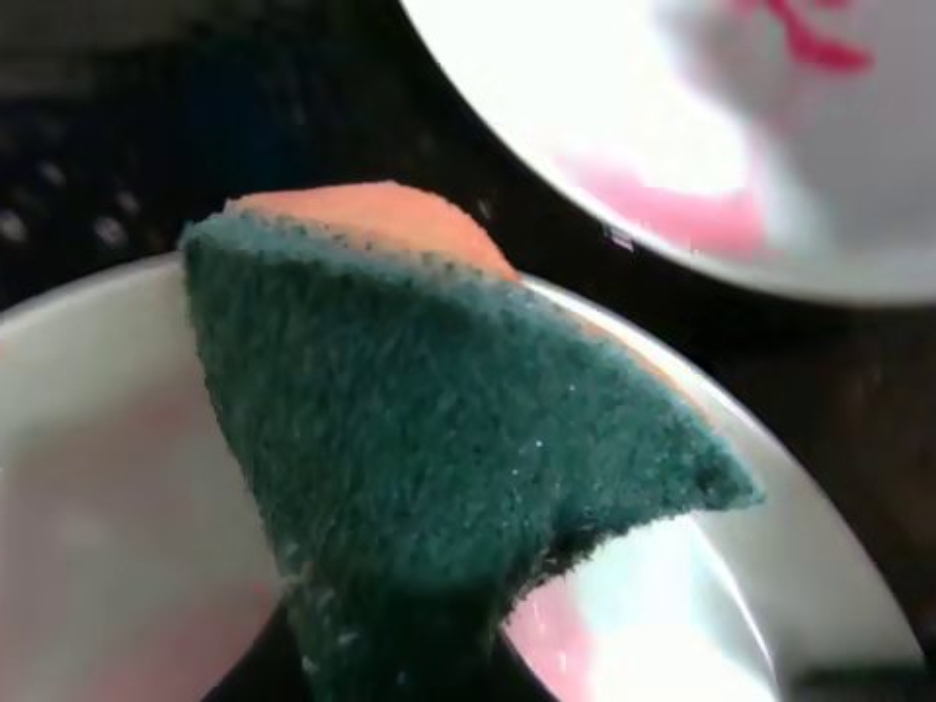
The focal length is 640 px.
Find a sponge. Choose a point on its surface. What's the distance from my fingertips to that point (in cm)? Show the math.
Where the fingertips would meet: pixel (377, 576), depth ≈ 9.5 cm
Sponge: pixel (459, 439), depth ≈ 6.9 cm
Forward = object depth − fingertip depth = 6.9 − 9.5 = -2.6 cm
Right of the fingertips ≈ 0.9 cm
Down from the fingertips ≈ -2.4 cm
Distance = √(forward² + right² + down²) = √((-2.6)² + 0.9² + (-2.4)²) = 3.7 cm
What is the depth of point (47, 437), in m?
0.097
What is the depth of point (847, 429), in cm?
12.1
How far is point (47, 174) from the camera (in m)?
0.115
